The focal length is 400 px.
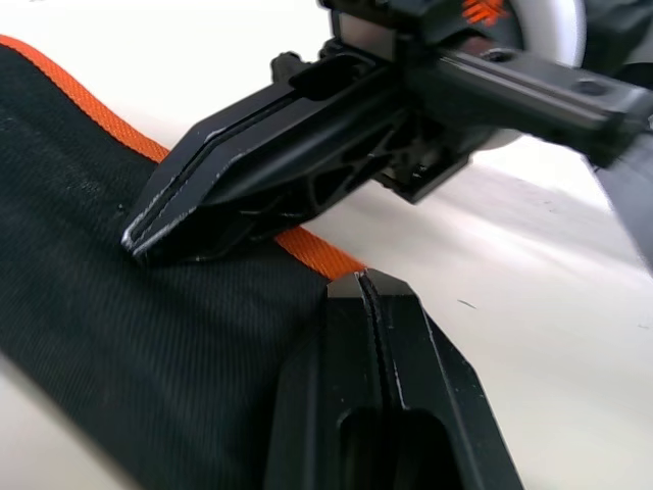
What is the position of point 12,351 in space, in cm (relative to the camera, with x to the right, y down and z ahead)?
(-6.3, 2.2, 8.0)

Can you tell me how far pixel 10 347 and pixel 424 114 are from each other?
109 mm

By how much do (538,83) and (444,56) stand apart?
2.2 centimetres

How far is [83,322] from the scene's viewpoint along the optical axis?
0.082m

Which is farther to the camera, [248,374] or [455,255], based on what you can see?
[455,255]

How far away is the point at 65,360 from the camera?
79 mm

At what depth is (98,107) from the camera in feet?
0.428

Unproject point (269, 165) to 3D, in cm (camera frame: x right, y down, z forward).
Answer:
(-1.3, -1.7, 9.0)

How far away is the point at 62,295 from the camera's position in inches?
3.31

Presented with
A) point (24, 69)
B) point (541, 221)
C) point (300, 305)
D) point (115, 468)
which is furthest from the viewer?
point (541, 221)

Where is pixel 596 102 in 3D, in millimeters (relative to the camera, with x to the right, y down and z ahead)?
(54, -28, 79)

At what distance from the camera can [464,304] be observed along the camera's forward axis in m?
0.146

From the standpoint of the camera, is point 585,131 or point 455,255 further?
point 455,255

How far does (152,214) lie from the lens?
0.095 meters

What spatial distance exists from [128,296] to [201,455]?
0.122ft

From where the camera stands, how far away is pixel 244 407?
0.079 metres

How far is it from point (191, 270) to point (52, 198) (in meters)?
0.040

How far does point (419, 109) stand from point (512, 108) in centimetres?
2.6

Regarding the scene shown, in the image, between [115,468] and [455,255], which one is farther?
[455,255]

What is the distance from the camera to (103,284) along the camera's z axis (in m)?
0.087

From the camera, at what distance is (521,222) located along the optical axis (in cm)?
21.1

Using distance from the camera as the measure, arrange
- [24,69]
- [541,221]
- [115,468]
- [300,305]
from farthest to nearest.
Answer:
1. [541,221]
2. [24,69]
3. [300,305]
4. [115,468]

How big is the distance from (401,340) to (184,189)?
5.8 centimetres
